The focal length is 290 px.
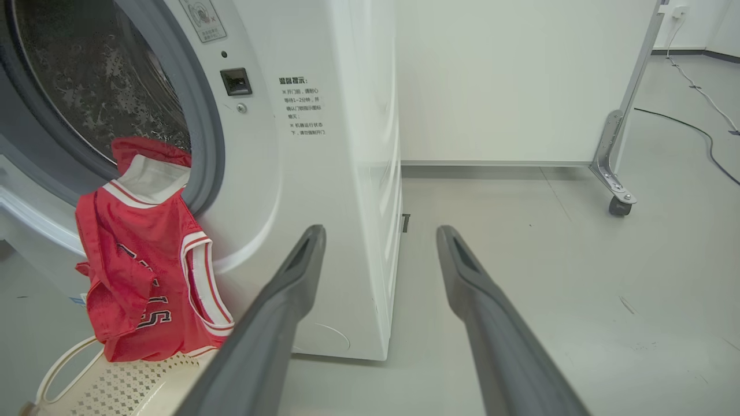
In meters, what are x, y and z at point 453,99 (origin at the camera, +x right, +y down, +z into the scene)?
(0.231, -0.353, 0.764)

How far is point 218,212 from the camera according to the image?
0.327 m

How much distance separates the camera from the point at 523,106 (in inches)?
29.49

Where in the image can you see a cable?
(702, 131)

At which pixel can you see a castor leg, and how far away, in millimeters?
(618, 203), 708 millimeters

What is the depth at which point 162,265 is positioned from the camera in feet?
1.229

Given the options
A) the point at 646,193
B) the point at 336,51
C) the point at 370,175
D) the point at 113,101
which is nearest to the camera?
the point at 336,51

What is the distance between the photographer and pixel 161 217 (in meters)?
0.332

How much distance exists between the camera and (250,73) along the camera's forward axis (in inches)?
8.88

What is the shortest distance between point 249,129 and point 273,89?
0.056 m

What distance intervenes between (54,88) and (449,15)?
29.74 inches

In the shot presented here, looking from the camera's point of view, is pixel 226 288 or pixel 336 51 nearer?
pixel 336 51

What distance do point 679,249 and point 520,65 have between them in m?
0.577

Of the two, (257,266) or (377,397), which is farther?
(377,397)

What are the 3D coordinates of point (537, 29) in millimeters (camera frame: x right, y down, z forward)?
(397, -466, 642)

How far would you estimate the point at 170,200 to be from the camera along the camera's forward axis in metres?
0.325

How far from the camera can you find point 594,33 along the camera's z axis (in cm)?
62.9

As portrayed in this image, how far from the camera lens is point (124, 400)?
1.425 feet

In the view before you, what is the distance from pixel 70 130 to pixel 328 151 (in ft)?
1.392
